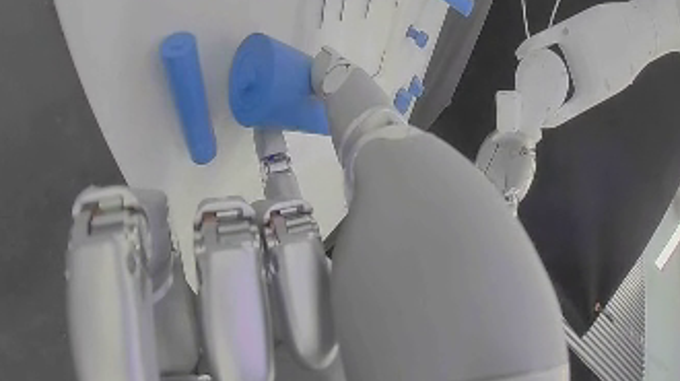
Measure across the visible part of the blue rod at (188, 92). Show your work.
Real size ≈ 5.3 cm
Edges: (174, 33), (206, 163)
Apparent size = √((206 - 174)² + (163 - 33)²) = 134 px
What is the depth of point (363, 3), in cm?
18.3
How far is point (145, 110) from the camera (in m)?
0.10
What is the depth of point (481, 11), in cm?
56.8
